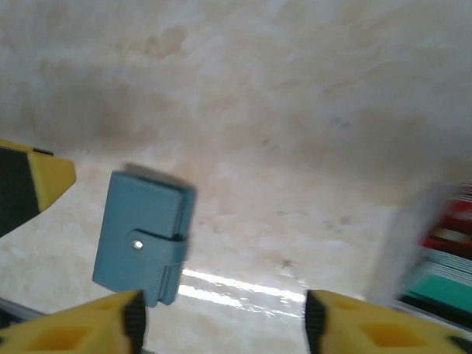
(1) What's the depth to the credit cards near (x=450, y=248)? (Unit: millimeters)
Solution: ~150 mm
